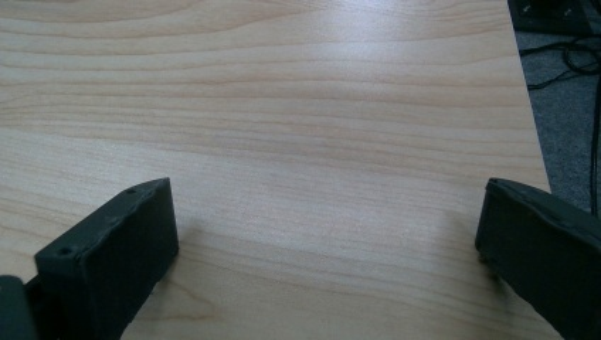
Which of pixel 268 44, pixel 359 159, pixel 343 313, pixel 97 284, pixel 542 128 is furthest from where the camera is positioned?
pixel 542 128

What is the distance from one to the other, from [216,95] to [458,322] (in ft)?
0.374

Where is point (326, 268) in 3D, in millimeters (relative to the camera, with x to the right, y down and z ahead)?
(8, 30, 94)

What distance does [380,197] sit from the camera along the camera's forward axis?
10.4cm

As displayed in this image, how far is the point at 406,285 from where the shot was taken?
0.301 feet

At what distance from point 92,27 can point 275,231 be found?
5.16 inches

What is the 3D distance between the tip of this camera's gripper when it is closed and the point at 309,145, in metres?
0.016

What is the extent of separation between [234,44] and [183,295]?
0.342ft

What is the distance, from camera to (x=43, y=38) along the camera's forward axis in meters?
0.139

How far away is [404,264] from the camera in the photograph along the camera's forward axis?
9.4cm

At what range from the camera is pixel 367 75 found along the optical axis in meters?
0.129

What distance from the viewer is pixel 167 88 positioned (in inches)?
4.96

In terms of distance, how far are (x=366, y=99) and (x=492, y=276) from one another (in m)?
0.075

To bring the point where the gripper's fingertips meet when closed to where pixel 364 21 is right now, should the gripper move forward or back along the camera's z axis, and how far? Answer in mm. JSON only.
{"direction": "forward", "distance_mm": 31}

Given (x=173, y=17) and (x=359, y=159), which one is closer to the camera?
(x=359, y=159)

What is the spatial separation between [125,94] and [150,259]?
8.3 centimetres

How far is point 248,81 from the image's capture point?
0.418 ft

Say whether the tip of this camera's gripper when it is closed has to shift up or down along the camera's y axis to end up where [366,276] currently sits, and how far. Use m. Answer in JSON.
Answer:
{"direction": "down", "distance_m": 0.026}

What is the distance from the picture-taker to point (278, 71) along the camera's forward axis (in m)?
0.130

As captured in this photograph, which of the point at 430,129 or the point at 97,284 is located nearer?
the point at 97,284

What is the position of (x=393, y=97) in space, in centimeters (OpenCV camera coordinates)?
(3.7, -2.9, 12.4)

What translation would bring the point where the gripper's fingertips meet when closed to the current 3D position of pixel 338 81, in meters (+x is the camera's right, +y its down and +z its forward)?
(0.007, -0.043, 0.015)

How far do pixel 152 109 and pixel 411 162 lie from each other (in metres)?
0.101

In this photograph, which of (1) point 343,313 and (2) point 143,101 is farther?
(2) point 143,101

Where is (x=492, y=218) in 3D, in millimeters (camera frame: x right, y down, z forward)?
(49, 13, 78)

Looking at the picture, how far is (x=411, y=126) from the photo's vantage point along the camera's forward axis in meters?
0.117

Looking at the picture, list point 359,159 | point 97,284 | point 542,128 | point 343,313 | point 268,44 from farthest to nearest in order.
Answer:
point 542,128
point 268,44
point 359,159
point 343,313
point 97,284
